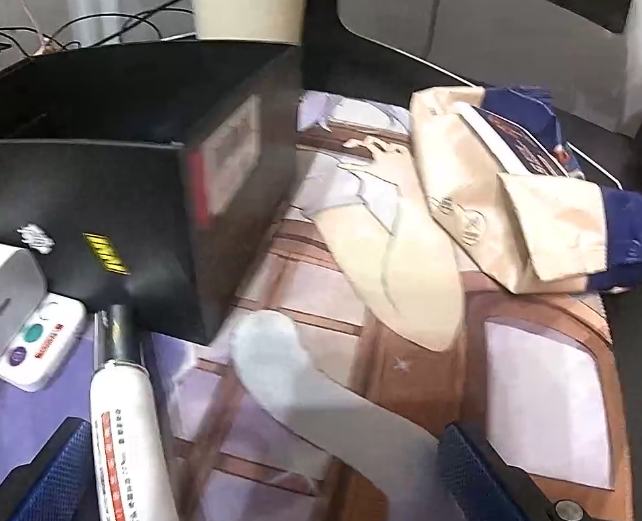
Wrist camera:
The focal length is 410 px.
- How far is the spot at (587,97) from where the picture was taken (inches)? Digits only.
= 17.3
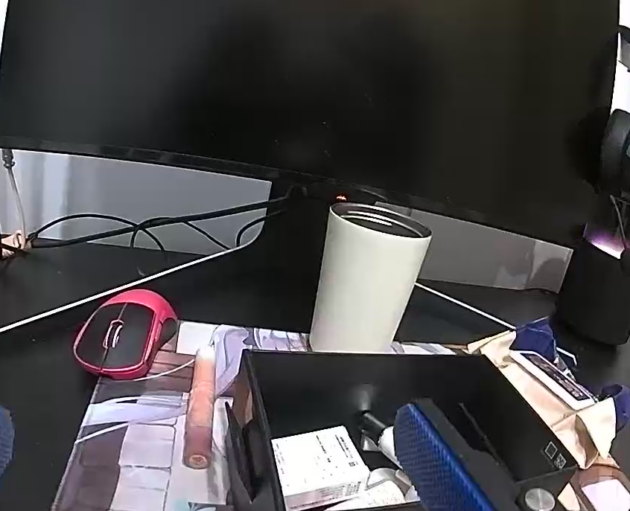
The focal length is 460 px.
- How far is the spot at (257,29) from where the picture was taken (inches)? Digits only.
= 13.1
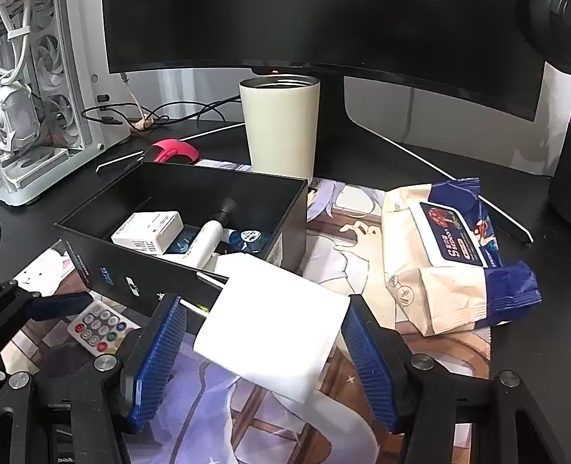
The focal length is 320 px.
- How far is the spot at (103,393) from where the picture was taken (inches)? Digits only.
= 2.3
